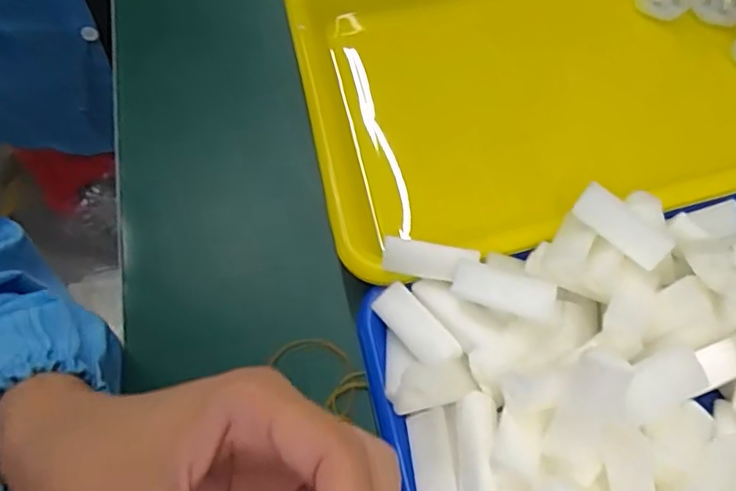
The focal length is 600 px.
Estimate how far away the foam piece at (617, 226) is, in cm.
27.6
